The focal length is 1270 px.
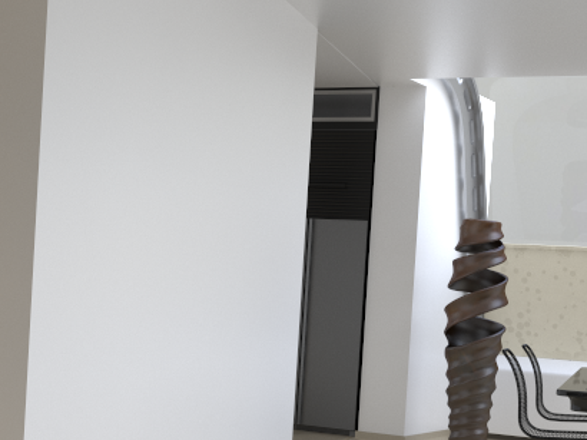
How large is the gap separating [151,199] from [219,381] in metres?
1.43

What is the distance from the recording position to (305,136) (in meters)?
8.37

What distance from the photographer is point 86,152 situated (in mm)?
5175

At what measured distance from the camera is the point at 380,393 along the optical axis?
10356 mm

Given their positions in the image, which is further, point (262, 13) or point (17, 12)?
point (262, 13)

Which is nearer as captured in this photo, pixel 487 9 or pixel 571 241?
pixel 487 9

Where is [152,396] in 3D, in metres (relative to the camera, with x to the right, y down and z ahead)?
(-0.66, 0.82, 5.94)

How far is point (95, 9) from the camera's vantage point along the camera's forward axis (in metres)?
5.21

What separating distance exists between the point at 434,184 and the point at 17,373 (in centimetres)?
630

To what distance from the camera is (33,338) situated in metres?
4.78

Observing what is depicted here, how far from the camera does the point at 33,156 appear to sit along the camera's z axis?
15.7 feet

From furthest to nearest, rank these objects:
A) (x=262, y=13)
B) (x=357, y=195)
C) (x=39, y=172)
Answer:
(x=357, y=195)
(x=262, y=13)
(x=39, y=172)

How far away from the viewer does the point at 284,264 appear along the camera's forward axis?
8.00 meters

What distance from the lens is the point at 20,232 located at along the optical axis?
479 centimetres

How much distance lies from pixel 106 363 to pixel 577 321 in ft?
21.2

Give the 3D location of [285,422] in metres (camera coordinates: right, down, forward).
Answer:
(-0.05, 1.31, 8.20)

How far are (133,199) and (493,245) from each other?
4929mm

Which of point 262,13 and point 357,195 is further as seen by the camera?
point 357,195

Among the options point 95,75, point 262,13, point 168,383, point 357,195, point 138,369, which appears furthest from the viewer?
point 357,195

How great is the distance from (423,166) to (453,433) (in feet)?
7.19

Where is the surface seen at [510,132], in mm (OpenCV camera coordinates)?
(1882, -756, 11026)

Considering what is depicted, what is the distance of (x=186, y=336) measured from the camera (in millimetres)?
6358

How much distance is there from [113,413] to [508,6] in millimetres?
3510
